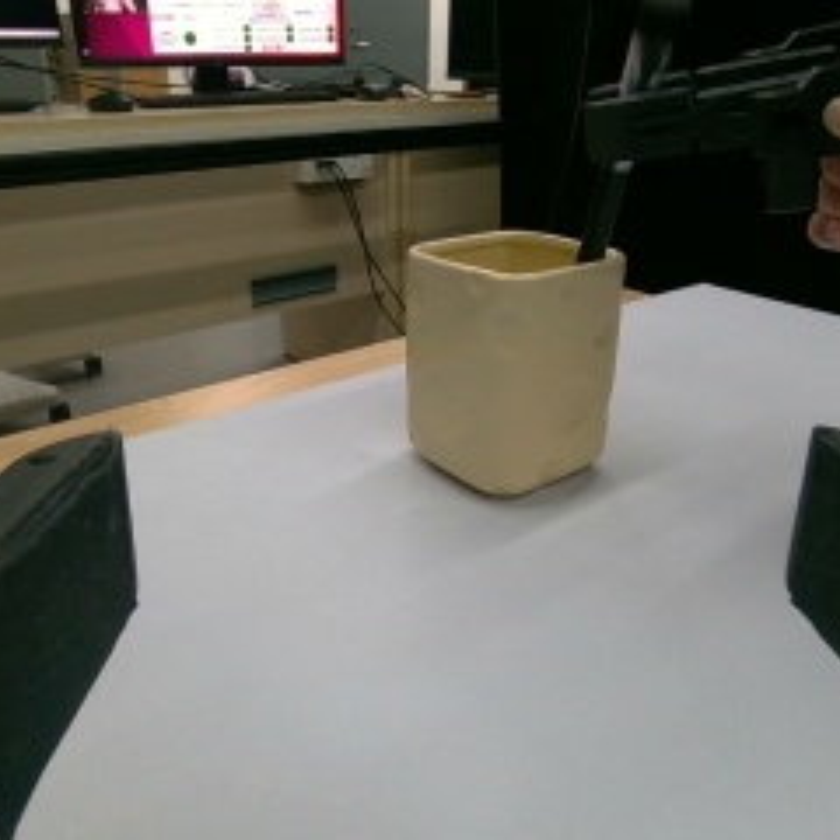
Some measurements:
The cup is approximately 10 centimeters in width.
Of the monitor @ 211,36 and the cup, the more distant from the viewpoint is the monitor.
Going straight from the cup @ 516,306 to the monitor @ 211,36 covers 167 centimeters.
